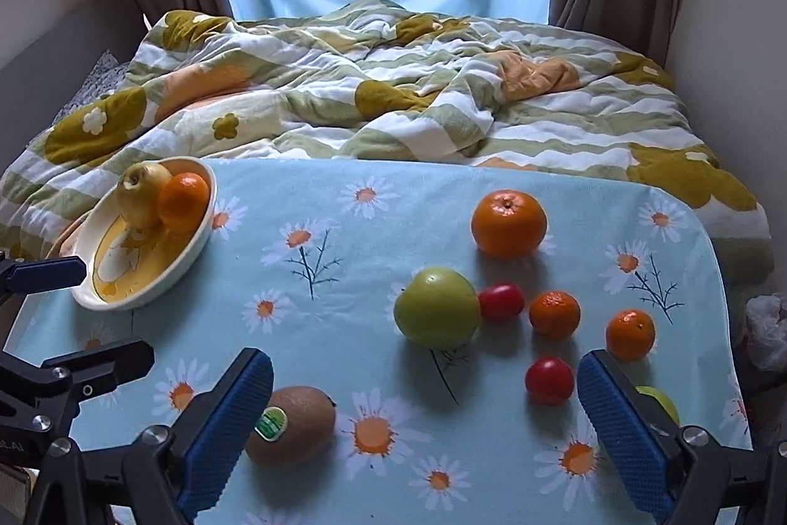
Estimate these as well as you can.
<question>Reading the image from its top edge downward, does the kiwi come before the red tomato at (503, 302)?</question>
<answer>no</answer>
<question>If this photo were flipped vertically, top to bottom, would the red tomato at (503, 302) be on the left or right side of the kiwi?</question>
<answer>right</answer>
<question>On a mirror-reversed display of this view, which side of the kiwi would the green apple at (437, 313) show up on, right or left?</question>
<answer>left</answer>
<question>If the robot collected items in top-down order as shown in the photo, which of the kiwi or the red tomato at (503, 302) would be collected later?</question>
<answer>the kiwi</answer>
